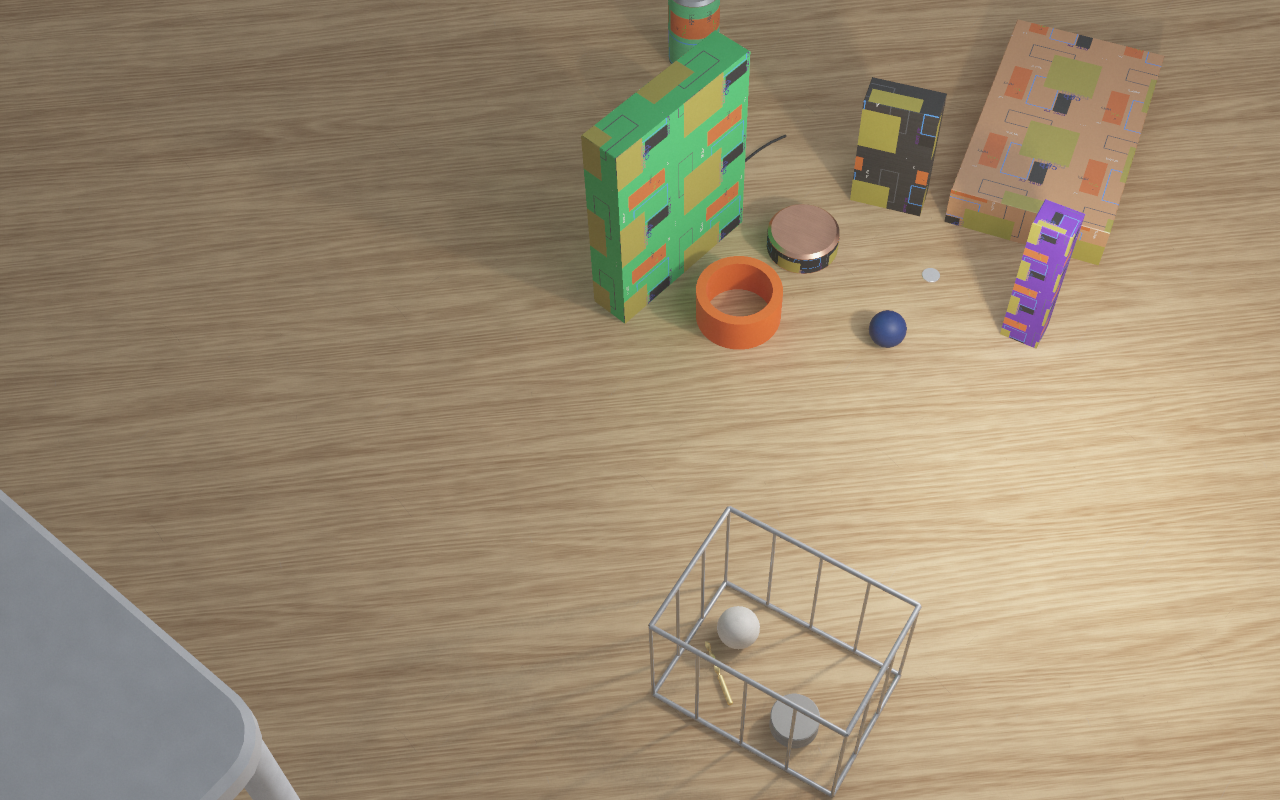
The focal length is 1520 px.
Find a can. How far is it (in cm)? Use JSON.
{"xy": [803, 238], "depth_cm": 178.3}
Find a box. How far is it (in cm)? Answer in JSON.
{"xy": [1055, 135], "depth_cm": 183.1}
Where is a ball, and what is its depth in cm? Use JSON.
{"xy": [887, 329], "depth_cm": 170.3}
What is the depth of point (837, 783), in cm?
144.7
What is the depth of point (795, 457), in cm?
165.7
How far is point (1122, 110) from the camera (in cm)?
185.1
